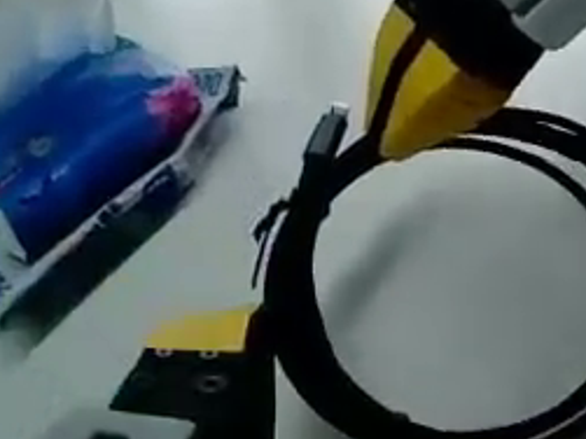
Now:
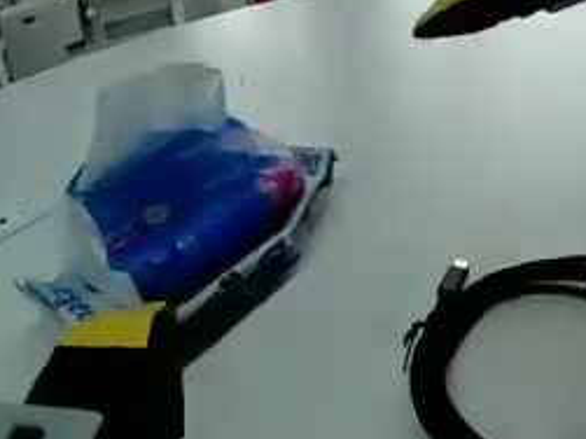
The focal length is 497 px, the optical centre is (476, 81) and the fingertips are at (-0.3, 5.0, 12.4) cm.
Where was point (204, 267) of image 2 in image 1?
[84, 199]
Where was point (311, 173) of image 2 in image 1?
[211, 94]
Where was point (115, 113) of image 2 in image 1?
out of view
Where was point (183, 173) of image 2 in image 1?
[71, 102]
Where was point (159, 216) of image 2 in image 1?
[45, 149]
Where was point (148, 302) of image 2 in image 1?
[22, 241]
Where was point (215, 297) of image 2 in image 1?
[95, 232]
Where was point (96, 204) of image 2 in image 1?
out of view
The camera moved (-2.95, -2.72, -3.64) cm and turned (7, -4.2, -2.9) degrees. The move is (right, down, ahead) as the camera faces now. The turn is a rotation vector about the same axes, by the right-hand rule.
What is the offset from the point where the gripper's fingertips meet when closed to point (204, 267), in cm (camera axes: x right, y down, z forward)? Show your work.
Match in image 1: (84, 199)
Lens distortion: too large to triangulate
Estimated depth: about 19.9 cm
Right of the camera: about -13.0 cm
Down from the camera: about 8.9 cm
From the fingertips = (right, down, depth) - fingertips = (-13.0, 8.9, 19.9) - (-0.3, 5.0, 12.4) = (-12.7, 3.9, 7.5) cm
If I closed now, would that point be between the fingertips? no
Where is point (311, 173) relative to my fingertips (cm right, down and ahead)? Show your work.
Match in image 1: (211, 94)
Lens distortion: too large to triangulate
Estimated depth: about 30.7 cm
Right of the camera: about -10.7 cm
Down from the camera: about 6.0 cm
From the fingertips = (right, down, depth) - fingertips = (-10.7, 6.0, 30.7) - (-0.3, 5.0, 12.4) = (-10.4, 1.0, 18.3) cm
If I closed now, would that point be between the fingertips? no
